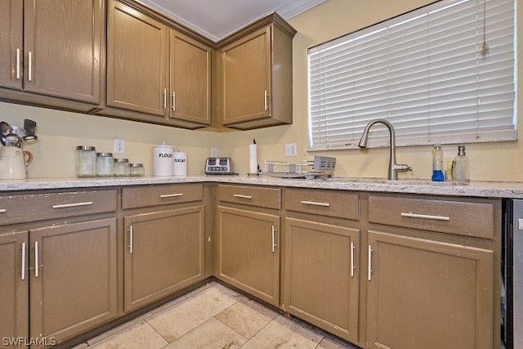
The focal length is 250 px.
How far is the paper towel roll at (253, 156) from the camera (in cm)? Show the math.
Opposite edges: (253, 143), (253, 174)
Actual size ≈ 28.8 cm
Apparent size = 174 − 143 = 31 px
Distance from the camera = focal length × actual size / apparent size = 250 × 28.8 / 31 = 232.3 cm
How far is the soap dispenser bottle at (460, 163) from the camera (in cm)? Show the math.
Opposite edges: (459, 145), (461, 182)
Actual size ≈ 20.6 cm
Apparent size = √((461 − 459)² + (182 − 145)²) = 37 px
Distance from the camera = focal length × actual size / apparent size = 250 × 20.6 / 37 = 139.2 cm
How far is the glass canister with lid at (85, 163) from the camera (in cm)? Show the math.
Opposite edges: (86, 145), (85, 177)
Actual size ≈ 22.6 cm
Apparent size = √((86 − 85)² + (177 − 145)²) = 32 px
Distance from the camera = focal length × actual size / apparent size = 250 × 22.6 / 32 = 176.6 cm
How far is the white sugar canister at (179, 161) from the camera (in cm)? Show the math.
Opposite edges: (180, 149), (180, 176)
Actual size ≈ 23.7 cm
Apparent size = 176 − 149 = 27 px
Distance from the camera = focal length × actual size / apparent size = 250 × 23.7 / 27 = 219.4 cm
